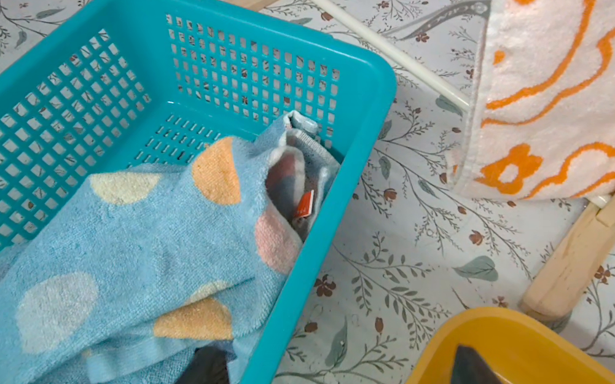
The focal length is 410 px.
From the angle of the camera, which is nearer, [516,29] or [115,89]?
[516,29]

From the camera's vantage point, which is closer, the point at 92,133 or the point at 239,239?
the point at 239,239

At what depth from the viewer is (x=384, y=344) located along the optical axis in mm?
305

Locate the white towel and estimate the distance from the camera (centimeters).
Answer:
(614, 45), 20.5 centimeters

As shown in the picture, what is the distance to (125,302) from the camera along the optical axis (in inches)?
9.59

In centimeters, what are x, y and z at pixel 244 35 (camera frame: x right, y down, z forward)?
(-5.1, -12.2, 33.2)

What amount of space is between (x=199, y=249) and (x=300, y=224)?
0.06 m

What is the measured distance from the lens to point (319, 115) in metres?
0.35

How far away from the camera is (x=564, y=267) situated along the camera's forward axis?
31.0cm

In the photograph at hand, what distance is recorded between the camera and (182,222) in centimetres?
26.8

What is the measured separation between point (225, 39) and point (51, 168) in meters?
0.17

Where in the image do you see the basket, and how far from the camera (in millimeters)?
(247, 20), 325 millimeters

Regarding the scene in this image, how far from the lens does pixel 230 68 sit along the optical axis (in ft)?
1.19

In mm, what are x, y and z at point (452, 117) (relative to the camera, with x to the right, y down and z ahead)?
(146, -71, 399)

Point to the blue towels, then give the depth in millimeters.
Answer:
(135,262), 267 millimeters

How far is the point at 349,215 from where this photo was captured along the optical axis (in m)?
0.35

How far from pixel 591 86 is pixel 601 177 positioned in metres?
0.11

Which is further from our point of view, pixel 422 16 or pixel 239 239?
pixel 422 16

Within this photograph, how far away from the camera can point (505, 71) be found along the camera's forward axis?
0.21 metres

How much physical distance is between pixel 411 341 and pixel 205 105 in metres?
0.27
